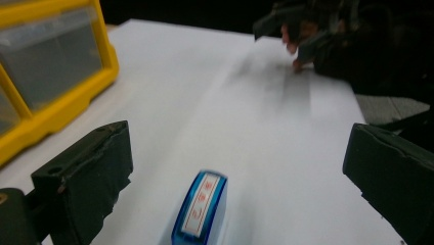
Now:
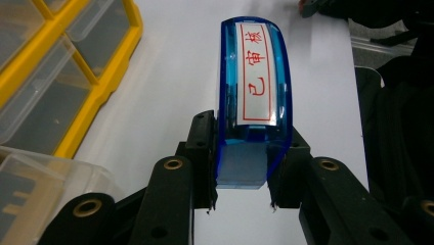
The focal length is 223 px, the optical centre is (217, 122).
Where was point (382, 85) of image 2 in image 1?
hidden
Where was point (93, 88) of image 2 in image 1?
[22, 123]
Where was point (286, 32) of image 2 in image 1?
[280, 87]
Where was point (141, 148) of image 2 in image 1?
hidden
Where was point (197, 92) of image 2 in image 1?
[163, 141]
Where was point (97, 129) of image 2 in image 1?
[4, 179]
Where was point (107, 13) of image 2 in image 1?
[69, 43]
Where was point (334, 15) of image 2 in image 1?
[332, 75]
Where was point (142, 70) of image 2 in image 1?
[103, 114]
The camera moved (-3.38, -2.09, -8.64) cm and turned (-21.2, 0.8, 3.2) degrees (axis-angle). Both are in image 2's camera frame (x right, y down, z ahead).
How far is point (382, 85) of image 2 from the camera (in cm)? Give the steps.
In image 1: hidden, so can't triangulate
Depth: about 41.3 cm
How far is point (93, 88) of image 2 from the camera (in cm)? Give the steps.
In image 1: (22, 123)
Lens distortion: small
Corrected for the turn = (22, 123) rotated by (21.2, -0.8, -3.2) degrees = (2, 48)
Parallax in x = 2 - 93 = -91 px
Pixels from centre = 2 - 217 = -215 px
Depth = (focal length * move right - pixels from centre * move ahead) / parallax = (223 * (-3.38) - (-215) * (-8.64)) / (-91) = (-753.74 - 1857.6) / (-91) = -2611.34 / (-91) = 28.7 cm
